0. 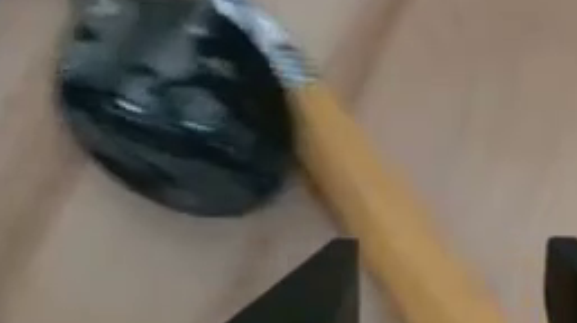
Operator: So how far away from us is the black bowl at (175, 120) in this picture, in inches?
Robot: 5.5 inches
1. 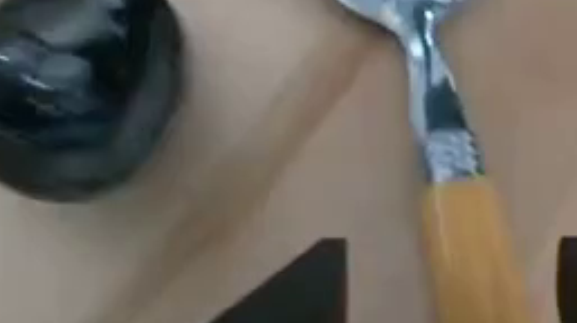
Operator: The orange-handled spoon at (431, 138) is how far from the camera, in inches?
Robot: 5.2 inches
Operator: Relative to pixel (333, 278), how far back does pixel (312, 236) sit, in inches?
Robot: 1.6 inches
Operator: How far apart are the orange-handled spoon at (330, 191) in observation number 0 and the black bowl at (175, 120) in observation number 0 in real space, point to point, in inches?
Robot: 1.5 inches
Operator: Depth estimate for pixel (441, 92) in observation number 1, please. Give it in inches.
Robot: 5.3 inches
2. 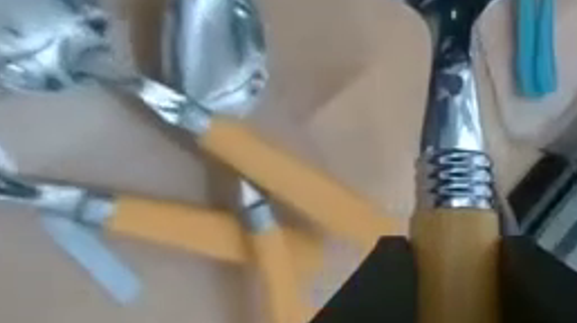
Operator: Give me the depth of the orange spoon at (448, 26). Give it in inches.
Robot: 4.5 inches
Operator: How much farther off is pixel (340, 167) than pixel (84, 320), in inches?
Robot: 2.5 inches
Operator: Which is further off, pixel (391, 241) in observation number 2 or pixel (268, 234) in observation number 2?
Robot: pixel (268, 234) in observation number 2
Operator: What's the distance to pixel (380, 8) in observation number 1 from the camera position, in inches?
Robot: 5.5 inches
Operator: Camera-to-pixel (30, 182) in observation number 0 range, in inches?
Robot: 6.2 inches
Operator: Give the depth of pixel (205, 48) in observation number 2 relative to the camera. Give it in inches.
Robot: 10.0 inches
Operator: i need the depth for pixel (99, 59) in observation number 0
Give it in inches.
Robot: 5.9 inches
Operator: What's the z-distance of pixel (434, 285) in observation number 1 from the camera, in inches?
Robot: 4.8 inches
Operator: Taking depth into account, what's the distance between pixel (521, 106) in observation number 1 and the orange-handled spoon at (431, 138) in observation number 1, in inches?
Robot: 0.8 inches
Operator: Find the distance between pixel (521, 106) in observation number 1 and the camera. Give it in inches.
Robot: 5.4 inches
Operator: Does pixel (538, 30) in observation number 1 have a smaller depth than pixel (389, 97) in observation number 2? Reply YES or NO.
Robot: YES
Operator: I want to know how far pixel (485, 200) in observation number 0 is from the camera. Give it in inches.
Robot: 6.4 inches
